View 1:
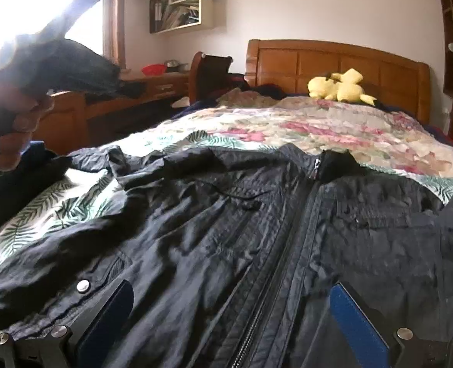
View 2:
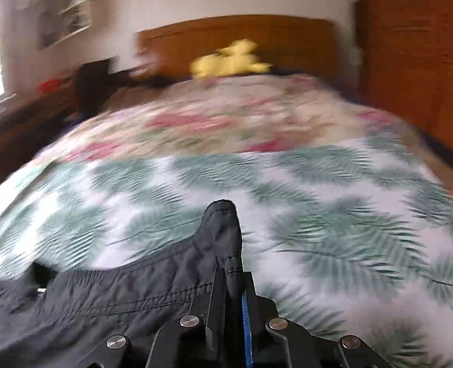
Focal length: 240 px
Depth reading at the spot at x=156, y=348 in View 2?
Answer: Maybe 2 in.
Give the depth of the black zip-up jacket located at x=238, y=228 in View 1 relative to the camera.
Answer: The depth is 11 in.
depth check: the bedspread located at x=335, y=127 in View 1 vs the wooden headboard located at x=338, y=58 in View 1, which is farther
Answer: Probably the wooden headboard.
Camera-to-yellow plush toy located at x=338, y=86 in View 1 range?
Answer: I'd say 54 in.
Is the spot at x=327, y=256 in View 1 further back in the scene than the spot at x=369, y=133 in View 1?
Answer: Nope
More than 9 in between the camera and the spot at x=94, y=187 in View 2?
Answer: Yep
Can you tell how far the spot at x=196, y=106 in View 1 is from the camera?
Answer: It's roughly 50 in from the lens.
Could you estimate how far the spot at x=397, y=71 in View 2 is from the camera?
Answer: 30 in or so.
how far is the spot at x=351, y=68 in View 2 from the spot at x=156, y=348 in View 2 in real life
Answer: Looks like 76 in.
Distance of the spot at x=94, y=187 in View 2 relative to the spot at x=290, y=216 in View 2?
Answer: ~15 in
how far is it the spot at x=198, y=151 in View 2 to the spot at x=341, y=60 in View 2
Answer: Somewhere around 60 in.
